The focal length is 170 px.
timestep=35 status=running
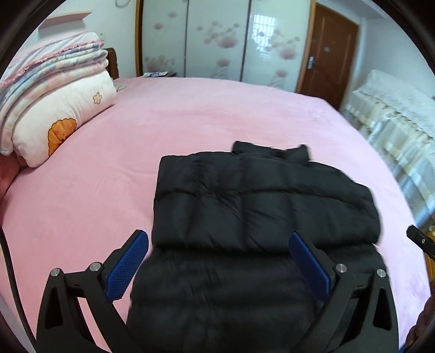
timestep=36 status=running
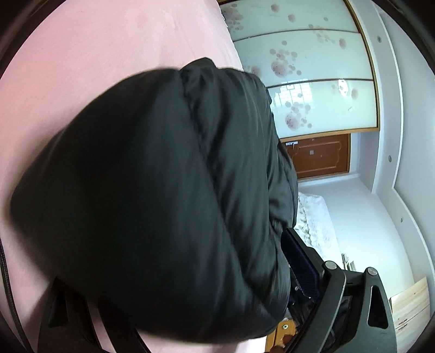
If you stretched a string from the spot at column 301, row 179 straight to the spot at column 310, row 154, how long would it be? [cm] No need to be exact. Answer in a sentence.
The 3D distance between the spot at column 301, row 179 and the spot at column 310, row 154 comes to 53 cm.
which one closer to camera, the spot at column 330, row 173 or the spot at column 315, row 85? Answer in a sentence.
Of the spot at column 330, row 173 and the spot at column 315, row 85, nearest the camera position is the spot at column 315, row 85.
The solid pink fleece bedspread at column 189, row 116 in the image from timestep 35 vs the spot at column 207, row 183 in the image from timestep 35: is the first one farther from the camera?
Yep.
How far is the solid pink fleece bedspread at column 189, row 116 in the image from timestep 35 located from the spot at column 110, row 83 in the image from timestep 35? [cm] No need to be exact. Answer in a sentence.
The solid pink fleece bedspread at column 189, row 116 in the image from timestep 35 and the spot at column 110, row 83 in the image from timestep 35 sit about 51 cm from each other.
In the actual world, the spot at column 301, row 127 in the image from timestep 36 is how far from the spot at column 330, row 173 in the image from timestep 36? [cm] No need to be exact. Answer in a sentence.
distance from the spot at column 301, row 127 in the image from timestep 36 to the spot at column 330, row 173 in the image from timestep 36 is roughly 141 cm
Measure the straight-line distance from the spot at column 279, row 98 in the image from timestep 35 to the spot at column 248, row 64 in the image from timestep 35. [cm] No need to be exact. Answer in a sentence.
The 3D distance between the spot at column 279, row 98 in the image from timestep 35 and the spot at column 248, row 64 in the image from timestep 35 comes to 100 cm.
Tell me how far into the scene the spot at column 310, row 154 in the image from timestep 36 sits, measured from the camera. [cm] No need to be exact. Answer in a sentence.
From the lens, the spot at column 310, row 154 in the image from timestep 36 is about 255 cm away.
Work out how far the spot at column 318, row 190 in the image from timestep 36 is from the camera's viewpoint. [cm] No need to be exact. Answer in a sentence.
The z-distance from the camera to the spot at column 318, row 190 in the image from timestep 36 is 253 cm.
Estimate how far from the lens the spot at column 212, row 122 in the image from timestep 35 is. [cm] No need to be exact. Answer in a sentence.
From the lens, the spot at column 212, row 122 in the image from timestep 35 is about 56 cm away.
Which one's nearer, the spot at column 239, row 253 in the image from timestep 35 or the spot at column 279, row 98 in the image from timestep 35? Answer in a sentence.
Comparing how far the spot at column 239, row 253 in the image from timestep 35 and the spot at column 279, row 98 in the image from timestep 35 are from the camera, the nearer is the spot at column 239, row 253 in the image from timestep 35.
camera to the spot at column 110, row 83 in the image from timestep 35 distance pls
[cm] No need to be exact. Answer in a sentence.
The spot at column 110, row 83 in the image from timestep 35 has a depth from the camera of 61 cm.
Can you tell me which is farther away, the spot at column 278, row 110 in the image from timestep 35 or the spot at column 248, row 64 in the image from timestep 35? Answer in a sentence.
Measured from the camera, the farther of the spot at column 278, row 110 in the image from timestep 35 and the spot at column 248, row 64 in the image from timestep 35 is the spot at column 248, row 64 in the image from timestep 35.
